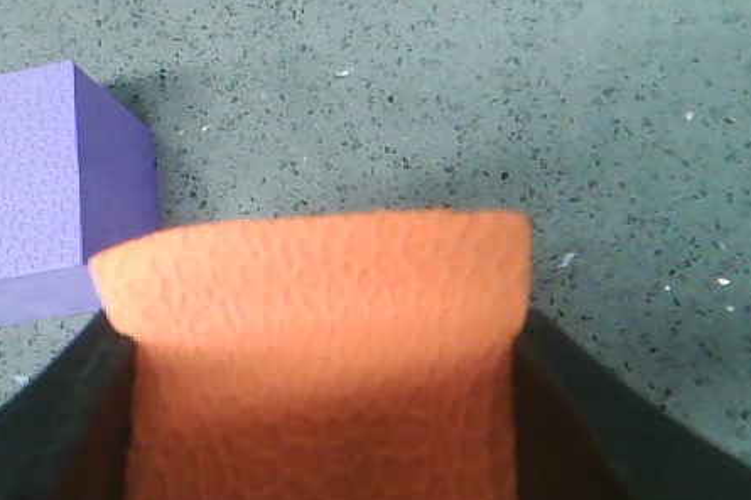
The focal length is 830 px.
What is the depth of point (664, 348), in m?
0.239
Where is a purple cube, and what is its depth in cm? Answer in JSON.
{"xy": [19, 173], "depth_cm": 23.0}
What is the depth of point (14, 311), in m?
0.261
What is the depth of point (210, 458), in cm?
10.1
